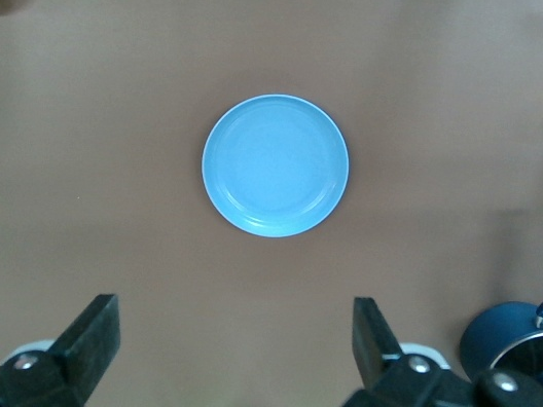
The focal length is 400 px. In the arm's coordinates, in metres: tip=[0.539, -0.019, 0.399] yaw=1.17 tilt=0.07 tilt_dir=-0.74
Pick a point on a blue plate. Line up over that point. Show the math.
Blue plate: pixel (276, 165)
Where the gripper would land: (261, 153)
Gap right in the image ≈ 0.020 m
Gap up in the image ≈ -0.019 m
Image right, in the arm's axes = (cos(yaw), sin(yaw)) = (cos(1.17), sin(1.17)) = (0.390, 0.921)
Image up, in the arm's axes = (-sin(yaw), cos(yaw)) = (-0.921, 0.390)
Move = gap right × image right + gap up × image up = 0.020 × (0.390, 0.921) + (-0.019) × (-0.921, 0.390) = (0.025, 0.011) m
Goal = tip + move = (0.539, -0.019) + (0.025, 0.011) = (0.564, -0.008) m
Distance to move = √(0.025² + 0.011²) = 0.027 m
Already lined up (within 0.02 m)? 0.027 ≥ 0.02, so no
